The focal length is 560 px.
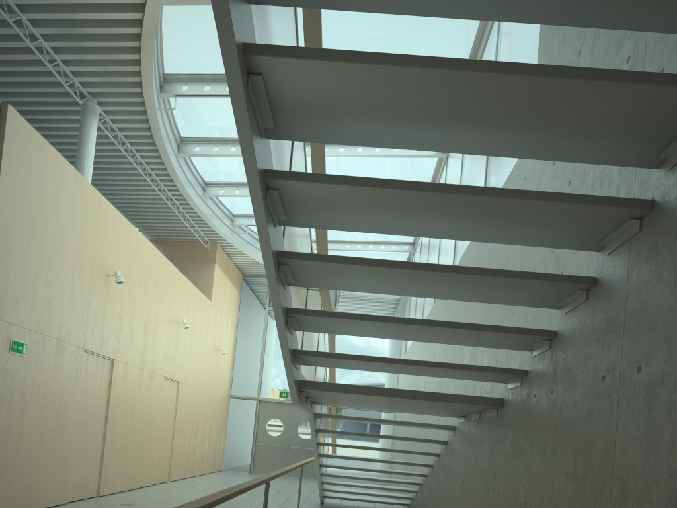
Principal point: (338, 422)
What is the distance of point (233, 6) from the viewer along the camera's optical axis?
1.57m

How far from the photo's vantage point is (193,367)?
1223cm

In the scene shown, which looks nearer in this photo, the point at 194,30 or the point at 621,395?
the point at 621,395

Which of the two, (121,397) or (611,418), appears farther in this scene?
(121,397)

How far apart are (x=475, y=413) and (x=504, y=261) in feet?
4.15

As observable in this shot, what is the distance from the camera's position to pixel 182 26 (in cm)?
663

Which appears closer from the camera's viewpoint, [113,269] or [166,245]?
[113,269]

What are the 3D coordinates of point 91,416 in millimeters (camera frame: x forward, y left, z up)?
(7809, 3433, 81)

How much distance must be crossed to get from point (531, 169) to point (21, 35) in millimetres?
5492

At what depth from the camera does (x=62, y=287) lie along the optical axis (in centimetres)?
670

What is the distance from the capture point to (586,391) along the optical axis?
8.65 feet

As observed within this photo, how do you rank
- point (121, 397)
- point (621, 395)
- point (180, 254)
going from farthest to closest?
point (180, 254)
point (121, 397)
point (621, 395)

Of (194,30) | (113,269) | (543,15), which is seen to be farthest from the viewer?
(113,269)

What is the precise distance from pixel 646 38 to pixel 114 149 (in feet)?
27.9

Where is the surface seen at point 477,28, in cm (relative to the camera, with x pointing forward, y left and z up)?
(658, -163, 461)

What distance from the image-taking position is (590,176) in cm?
284

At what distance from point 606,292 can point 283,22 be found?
1844 millimetres

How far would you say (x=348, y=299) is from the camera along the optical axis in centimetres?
1609

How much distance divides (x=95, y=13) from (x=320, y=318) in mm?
5036

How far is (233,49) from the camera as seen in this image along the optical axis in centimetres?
166

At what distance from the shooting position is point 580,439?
104 inches

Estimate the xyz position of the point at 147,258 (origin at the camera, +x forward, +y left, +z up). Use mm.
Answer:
(9177, 3117, 2677)

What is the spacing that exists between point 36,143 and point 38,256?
1.16m
